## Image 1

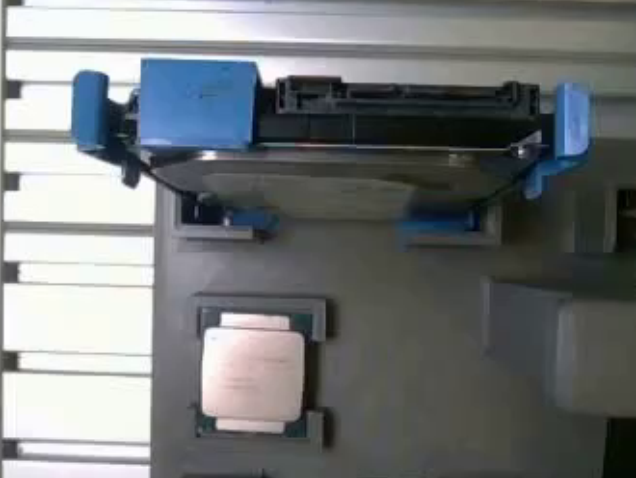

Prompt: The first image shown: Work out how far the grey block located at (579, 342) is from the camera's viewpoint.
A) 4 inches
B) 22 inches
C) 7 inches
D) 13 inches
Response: C

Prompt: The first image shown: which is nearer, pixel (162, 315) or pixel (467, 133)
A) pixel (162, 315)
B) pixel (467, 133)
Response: B

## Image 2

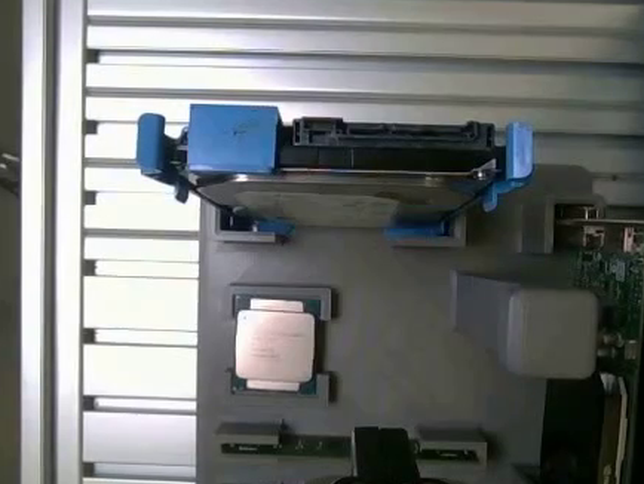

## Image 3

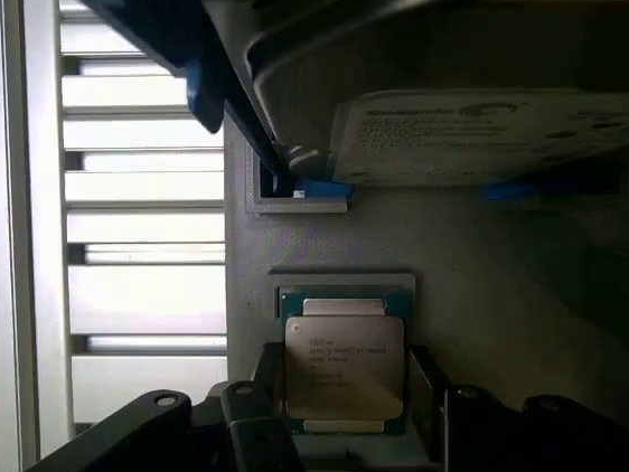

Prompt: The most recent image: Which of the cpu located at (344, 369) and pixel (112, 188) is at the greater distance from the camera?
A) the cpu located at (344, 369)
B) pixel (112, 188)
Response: B

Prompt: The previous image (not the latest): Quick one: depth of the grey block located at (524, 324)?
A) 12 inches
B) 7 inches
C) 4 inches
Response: B

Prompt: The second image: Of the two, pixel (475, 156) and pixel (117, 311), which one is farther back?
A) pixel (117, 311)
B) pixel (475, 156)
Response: A

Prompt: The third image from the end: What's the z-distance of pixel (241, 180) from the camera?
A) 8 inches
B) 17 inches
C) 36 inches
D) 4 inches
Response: A

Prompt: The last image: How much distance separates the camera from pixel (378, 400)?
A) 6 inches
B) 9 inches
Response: A

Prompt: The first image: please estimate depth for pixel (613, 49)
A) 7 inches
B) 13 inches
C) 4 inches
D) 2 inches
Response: B

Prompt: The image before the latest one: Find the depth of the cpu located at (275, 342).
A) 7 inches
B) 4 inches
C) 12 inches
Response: C

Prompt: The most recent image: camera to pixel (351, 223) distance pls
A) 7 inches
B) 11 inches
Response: A

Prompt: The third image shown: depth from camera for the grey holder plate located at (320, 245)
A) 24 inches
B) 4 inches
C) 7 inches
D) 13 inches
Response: C

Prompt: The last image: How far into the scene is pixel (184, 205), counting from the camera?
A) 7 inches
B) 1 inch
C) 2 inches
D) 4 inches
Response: A

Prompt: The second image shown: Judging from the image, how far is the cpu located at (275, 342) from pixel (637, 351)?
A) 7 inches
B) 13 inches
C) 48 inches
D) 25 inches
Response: A

